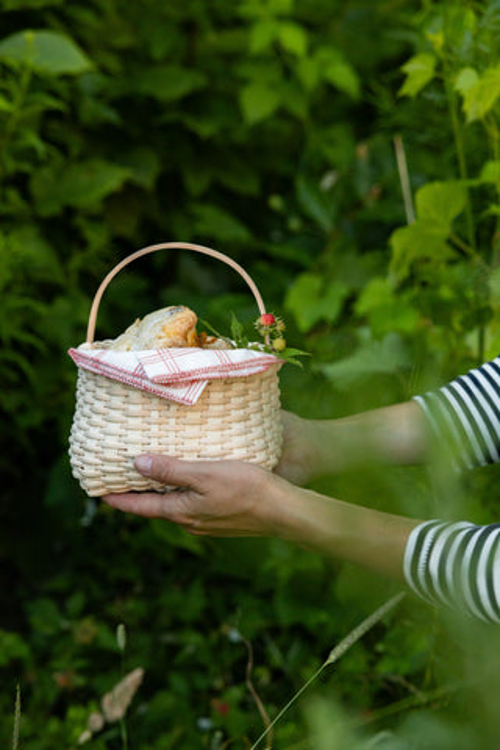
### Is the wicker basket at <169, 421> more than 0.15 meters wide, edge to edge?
Yep

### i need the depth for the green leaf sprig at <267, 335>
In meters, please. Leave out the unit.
1.32

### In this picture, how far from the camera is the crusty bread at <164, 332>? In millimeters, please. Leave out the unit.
1301

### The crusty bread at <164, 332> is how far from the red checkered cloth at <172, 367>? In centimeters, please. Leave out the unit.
9

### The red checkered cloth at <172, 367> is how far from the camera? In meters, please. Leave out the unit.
1.22

